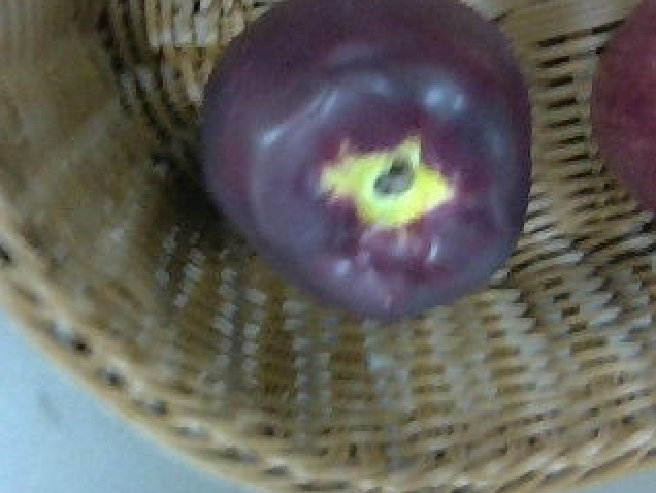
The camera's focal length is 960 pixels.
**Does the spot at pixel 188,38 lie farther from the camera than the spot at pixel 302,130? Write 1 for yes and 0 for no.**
1

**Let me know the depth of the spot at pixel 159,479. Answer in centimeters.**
Approximately 30.3 cm.

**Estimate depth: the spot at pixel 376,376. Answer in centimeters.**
Approximately 26.2 cm.

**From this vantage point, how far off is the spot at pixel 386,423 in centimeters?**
Approximately 25.1 cm.

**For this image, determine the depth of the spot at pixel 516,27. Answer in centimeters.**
Approximately 26.7 cm.

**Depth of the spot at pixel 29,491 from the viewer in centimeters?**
Approximately 29.9 cm.

